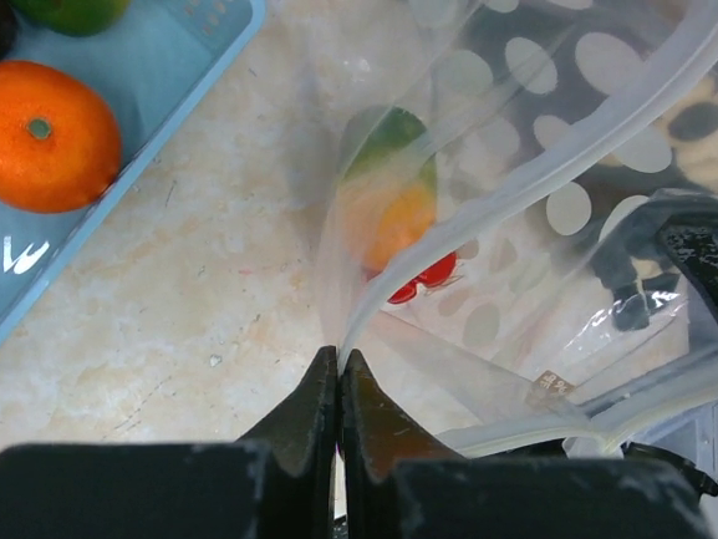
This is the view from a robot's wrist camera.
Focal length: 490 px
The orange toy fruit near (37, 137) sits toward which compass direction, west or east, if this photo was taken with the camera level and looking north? west
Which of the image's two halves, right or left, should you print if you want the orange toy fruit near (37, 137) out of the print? right
